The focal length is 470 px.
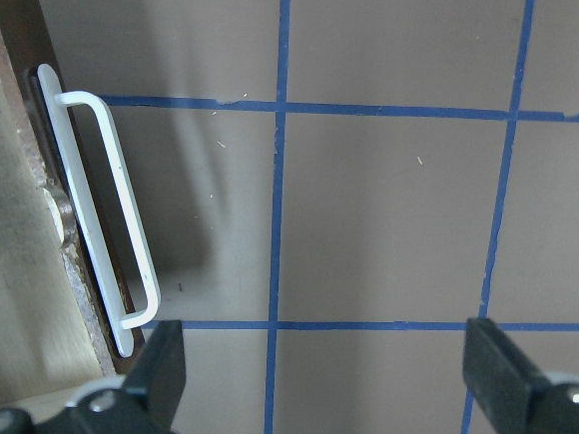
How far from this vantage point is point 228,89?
0.456m

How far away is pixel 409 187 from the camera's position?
49.0 centimetres

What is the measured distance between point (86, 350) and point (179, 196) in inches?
6.86

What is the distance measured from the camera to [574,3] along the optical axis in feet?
1.493

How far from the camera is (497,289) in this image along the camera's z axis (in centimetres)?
52.5

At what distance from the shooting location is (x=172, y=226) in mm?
485

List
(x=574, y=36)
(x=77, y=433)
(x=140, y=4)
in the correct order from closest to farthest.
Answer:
(x=77, y=433), (x=140, y=4), (x=574, y=36)

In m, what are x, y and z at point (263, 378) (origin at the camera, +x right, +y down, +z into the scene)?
(-0.030, 0.185, 0.534)

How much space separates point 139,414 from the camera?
0.319 ft

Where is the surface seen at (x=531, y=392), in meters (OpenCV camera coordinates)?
(0.056, 0.040, 0.107)

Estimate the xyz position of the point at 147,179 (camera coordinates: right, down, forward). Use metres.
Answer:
(-0.144, -0.038, 0.472)

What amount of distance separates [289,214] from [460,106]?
0.205 metres

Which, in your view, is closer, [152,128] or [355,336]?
[152,128]

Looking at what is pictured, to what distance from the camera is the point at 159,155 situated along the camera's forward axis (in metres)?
0.467

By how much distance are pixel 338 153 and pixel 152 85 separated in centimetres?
19.5

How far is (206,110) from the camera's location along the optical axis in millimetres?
460

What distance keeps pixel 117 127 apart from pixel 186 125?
2.63 inches

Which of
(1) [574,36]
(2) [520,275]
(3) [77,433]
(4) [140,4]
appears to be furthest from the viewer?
(2) [520,275]

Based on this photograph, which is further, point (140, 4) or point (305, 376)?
point (305, 376)

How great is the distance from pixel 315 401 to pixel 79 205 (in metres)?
0.358

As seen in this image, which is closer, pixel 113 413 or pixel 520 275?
pixel 113 413

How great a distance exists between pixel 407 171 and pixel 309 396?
281mm

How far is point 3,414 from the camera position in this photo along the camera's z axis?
9.6 centimetres
